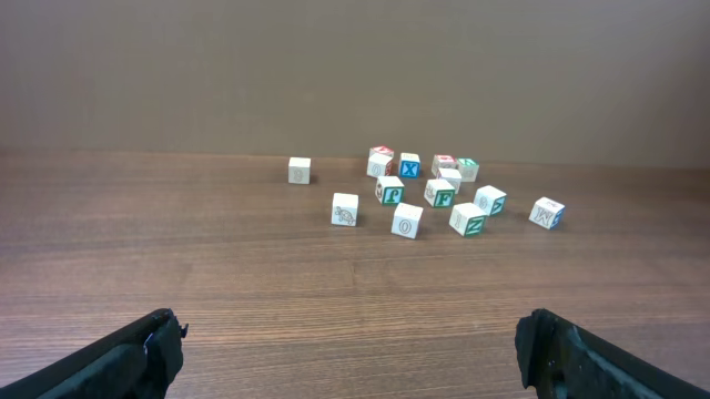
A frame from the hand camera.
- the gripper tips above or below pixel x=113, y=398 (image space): Above
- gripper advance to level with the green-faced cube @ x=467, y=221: 320 mm
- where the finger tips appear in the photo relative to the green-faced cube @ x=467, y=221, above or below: Below
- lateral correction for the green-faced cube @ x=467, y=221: Right
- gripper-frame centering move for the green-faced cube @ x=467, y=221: Right 138 mm, then down 147 mm
